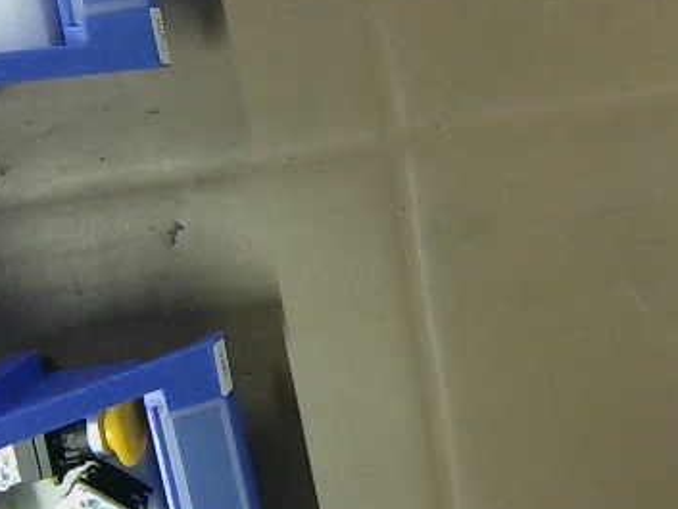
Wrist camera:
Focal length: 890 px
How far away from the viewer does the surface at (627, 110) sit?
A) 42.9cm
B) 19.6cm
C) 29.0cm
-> A)
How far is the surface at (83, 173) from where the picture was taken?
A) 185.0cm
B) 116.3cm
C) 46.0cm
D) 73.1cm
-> C)
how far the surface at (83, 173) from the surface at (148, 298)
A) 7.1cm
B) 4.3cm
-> A)
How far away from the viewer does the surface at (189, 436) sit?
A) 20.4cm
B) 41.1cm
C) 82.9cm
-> B)
